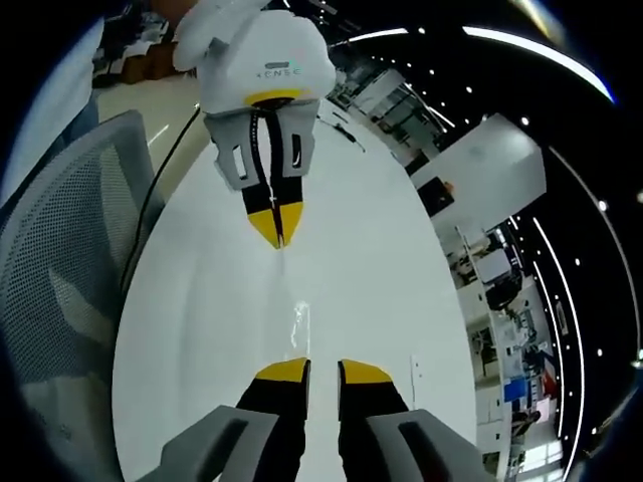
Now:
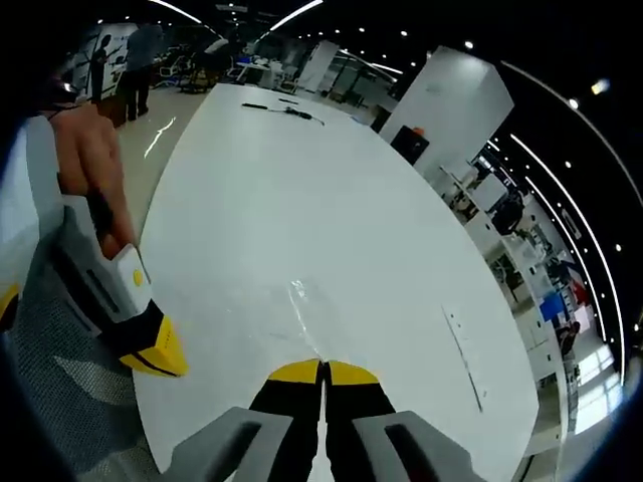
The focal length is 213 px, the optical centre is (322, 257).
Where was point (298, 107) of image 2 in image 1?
[347, 127]
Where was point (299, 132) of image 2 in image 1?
[342, 152]
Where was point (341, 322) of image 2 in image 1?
[319, 335]
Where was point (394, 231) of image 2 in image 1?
[392, 273]
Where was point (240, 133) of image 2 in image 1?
hidden
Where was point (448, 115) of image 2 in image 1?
[481, 182]
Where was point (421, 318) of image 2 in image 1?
[388, 357]
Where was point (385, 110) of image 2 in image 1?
[424, 156]
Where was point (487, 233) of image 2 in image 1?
[478, 303]
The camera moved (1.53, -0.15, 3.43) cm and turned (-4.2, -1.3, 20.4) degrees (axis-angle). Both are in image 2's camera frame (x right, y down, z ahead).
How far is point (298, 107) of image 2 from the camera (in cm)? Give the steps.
Same point in image 1: (347, 127)
Lens distortion: too large to triangulate
Depth by eye ~ 99.9 cm
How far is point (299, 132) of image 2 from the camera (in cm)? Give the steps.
Same point in image 1: (342, 152)
Lens distortion: too large to triangulate
Depth by eye ~ 71.7 cm
